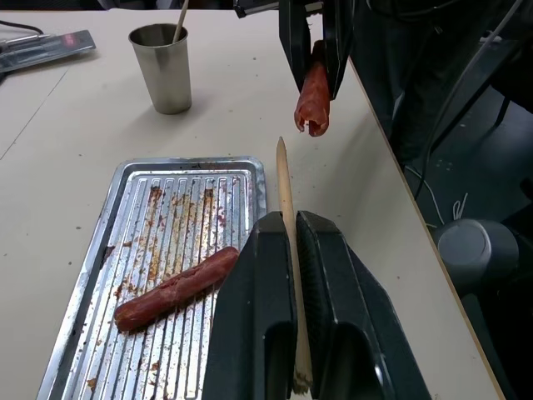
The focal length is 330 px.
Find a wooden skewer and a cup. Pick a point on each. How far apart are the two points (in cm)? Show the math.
Wooden skewer: pixel (286, 200), depth ≈ 11.1 cm
Cup: pixel (164, 67), depth ≈ 35.3 cm
Gap in the image plane ≈ 18.4 cm
Depth gap = 35.3 - 11.1 = 24.2 cm
Distance = √(gap in the image plane² + depth gap²) = √(18.4² + 24.2²) = 30.4 cm
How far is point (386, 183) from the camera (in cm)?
31.6
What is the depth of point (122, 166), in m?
0.324
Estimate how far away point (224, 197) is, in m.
0.295
